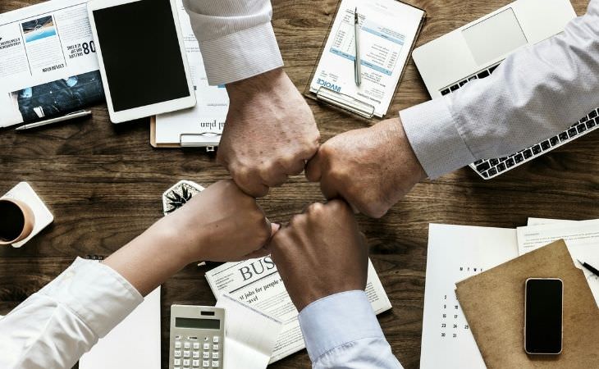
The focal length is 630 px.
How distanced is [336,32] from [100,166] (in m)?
0.55

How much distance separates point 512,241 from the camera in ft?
4.05

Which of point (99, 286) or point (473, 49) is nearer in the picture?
point (99, 286)

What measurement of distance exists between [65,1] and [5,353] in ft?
2.32

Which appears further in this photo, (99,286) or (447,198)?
(447,198)

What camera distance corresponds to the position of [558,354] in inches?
47.3

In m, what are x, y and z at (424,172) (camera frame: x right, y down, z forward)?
(0.21, -0.02, 1.08)

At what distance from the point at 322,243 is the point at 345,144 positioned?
175 mm

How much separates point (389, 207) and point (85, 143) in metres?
0.63

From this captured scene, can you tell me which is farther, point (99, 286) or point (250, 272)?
point (250, 272)

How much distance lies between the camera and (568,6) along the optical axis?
1.19 metres

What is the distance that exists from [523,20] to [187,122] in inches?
26.8

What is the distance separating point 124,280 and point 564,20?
3.04 ft

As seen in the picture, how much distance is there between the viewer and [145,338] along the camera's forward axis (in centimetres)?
125

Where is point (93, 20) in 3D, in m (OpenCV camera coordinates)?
(-0.41, -0.33, 1.27)

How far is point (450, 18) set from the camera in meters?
1.25

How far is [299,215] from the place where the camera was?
1.11 metres

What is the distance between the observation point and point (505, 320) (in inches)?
47.9

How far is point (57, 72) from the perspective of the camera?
1.30m

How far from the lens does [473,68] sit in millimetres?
1216

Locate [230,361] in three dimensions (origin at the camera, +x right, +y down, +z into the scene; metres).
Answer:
(-0.14, 0.35, 1.24)
